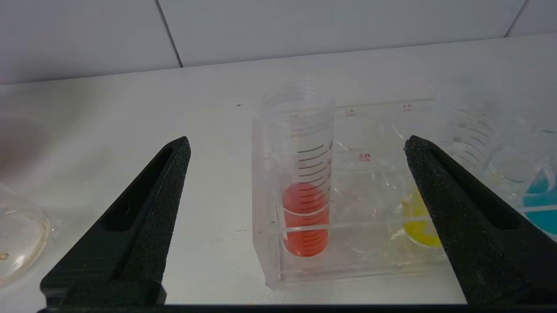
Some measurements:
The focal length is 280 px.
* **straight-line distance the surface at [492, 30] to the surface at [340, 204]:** 310 mm
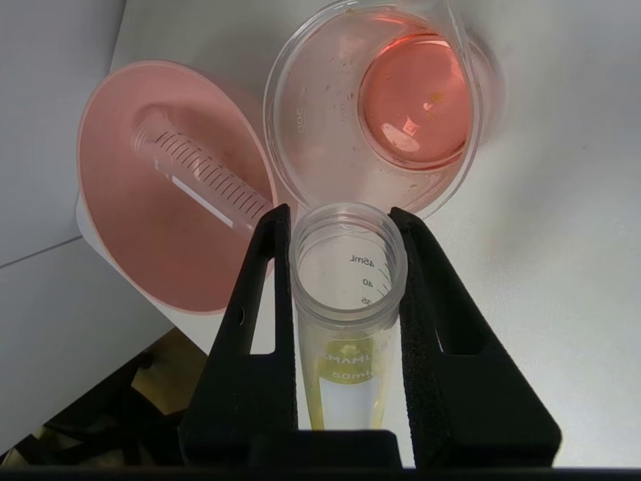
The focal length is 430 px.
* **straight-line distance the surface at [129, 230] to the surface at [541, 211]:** 260 mm
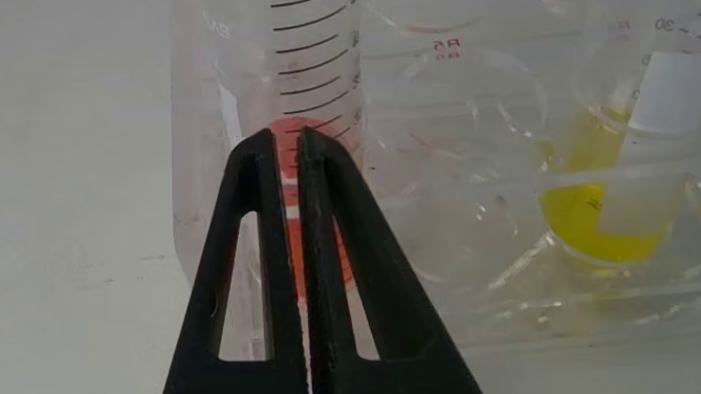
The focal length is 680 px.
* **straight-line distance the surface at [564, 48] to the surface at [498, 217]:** 82 mm
